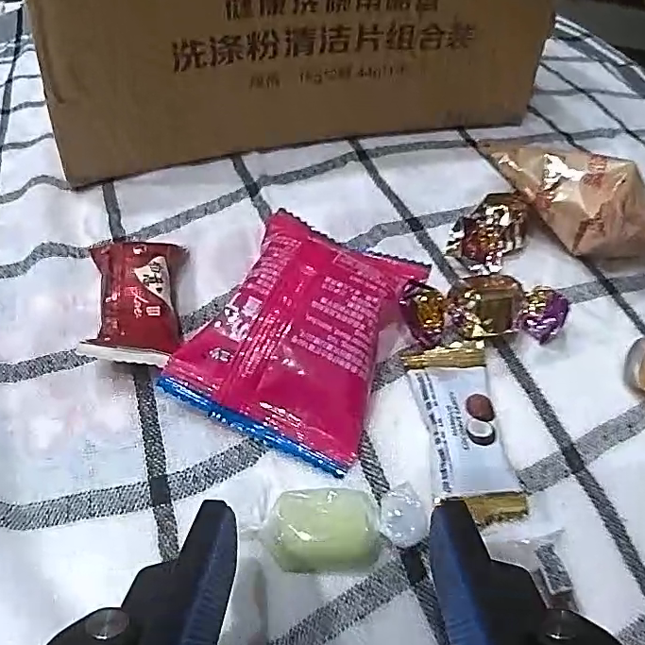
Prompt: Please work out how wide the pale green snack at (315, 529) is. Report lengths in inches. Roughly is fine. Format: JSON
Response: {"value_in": 1}

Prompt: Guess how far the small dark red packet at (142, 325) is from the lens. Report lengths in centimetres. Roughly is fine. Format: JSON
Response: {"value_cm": 16}

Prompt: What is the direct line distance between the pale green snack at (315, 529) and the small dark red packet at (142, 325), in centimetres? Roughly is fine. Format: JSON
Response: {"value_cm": 8}

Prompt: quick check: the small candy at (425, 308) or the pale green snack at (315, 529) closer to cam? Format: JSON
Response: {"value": "pale green snack"}

